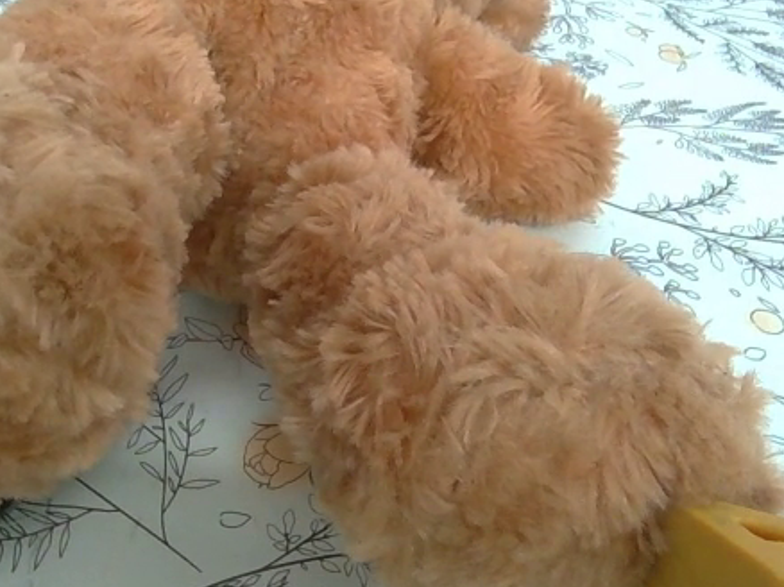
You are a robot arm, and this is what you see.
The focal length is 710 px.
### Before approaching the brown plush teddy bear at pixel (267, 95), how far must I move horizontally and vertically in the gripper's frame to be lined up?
Go 0.3 inches to the left and 1.6 inches up.

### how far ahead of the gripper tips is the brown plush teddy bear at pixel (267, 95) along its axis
3.5 inches or so.

